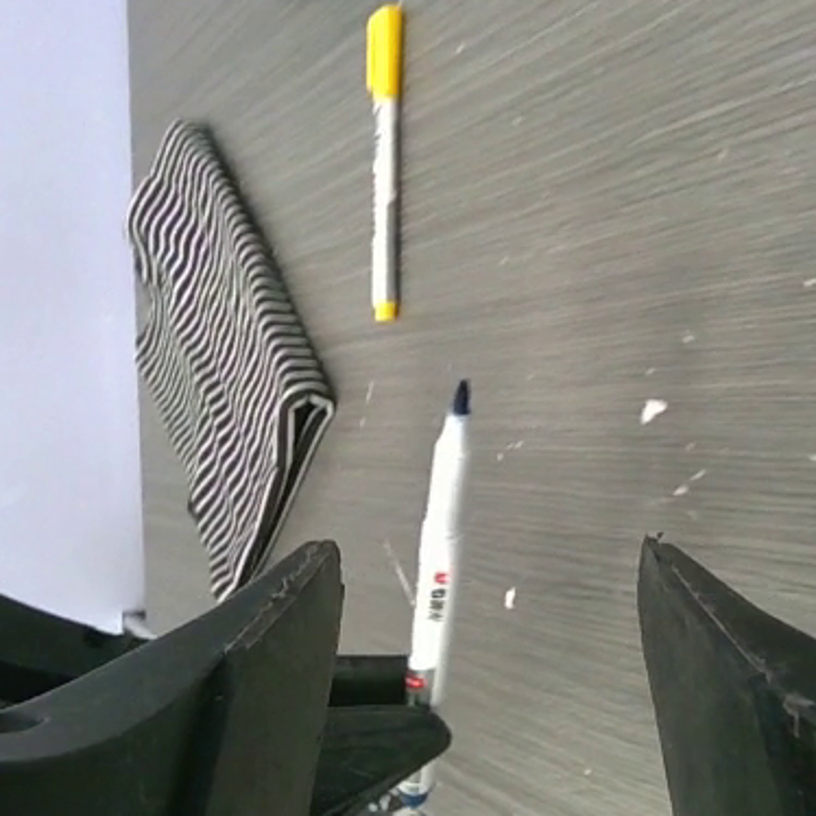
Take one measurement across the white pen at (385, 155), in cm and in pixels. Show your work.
Actual size ≈ 14.1 cm
Edges: (385, 7), (385, 321)
Size in the image = 321 - 7 = 314 px
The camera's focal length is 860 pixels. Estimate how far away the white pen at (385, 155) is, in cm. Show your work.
Depth = focal length · actual size / size in the image = 860 · 14.1 / 314 = 38.6 cm
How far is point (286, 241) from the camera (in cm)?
49.6
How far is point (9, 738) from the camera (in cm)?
6.6
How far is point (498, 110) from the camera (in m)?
0.339
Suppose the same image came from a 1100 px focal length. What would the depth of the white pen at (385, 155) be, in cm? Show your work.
Depth = focal length · actual size / size in the image = 1100 · 14.1 / 314 = 49.4 cm
